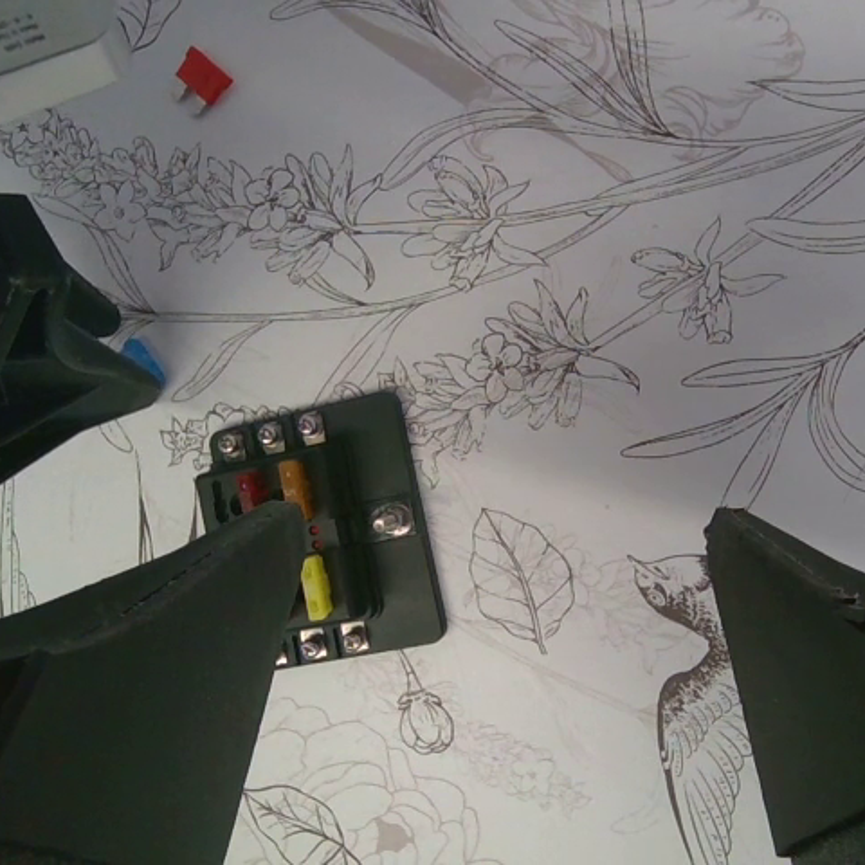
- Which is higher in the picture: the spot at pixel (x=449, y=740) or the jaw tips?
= the jaw tips
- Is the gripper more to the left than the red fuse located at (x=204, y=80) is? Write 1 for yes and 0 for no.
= 0
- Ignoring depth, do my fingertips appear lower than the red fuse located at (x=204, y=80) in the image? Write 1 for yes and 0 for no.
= 1
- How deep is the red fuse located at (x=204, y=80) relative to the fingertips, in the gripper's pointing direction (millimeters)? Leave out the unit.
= 177
